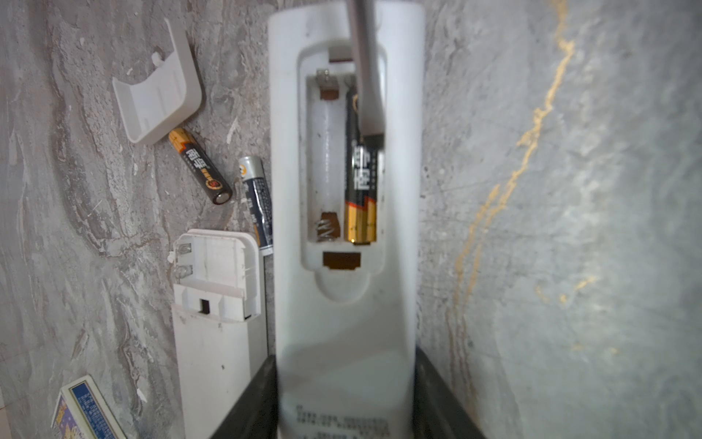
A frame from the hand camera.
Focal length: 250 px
- What's the depth to the silver-tipped battery @ <249, 163>? Measure in cm. Format: JSON
- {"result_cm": 10.9}
- left or right to line up w/ the silver-tipped battery @ <249, 163>? Format: JSON
- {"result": "left"}
- vertical offset, wrist-cam image, gripper line to the silver-tipped battery @ <249, 163>
Measure in cm. Format: JSON Positive means up.
- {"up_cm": 6.2}
